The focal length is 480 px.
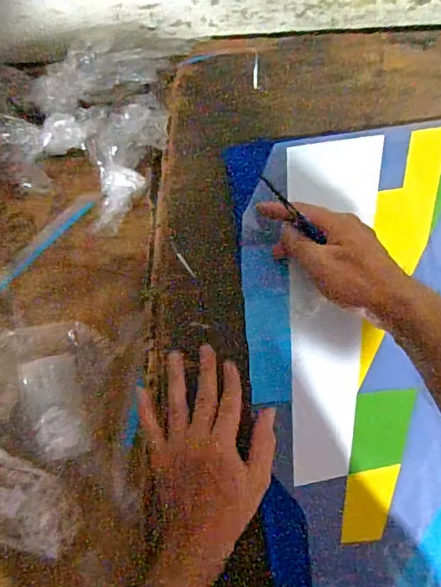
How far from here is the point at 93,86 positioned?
508 mm

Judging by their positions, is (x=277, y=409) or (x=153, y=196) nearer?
(x=277, y=409)

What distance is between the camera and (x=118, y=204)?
495 millimetres

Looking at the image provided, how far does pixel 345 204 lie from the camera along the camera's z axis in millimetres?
481

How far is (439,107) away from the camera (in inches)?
18.72

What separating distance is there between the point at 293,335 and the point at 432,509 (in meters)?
0.203

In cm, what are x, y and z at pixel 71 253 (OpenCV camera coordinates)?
(-16.0, -4.2, 52.3)

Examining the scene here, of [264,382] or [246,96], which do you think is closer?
[264,382]

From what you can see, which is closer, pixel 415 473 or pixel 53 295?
pixel 415 473

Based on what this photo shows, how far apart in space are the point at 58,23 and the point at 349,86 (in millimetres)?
287

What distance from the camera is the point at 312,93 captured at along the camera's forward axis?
500 millimetres

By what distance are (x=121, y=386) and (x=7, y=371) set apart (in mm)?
116

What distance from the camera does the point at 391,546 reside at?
0.431m

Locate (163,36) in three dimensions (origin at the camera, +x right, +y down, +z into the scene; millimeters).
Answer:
(-58, -256, 515)

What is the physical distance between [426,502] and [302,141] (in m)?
0.360

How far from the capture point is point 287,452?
44.6 cm

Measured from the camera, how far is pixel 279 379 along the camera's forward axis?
17.97 inches

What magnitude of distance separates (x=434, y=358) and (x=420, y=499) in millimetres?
184

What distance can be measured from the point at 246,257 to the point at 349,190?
0.386ft

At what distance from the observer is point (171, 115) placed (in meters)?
0.500

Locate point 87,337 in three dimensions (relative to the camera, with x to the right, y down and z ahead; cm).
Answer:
(-14.1, 4.7, 50.6)
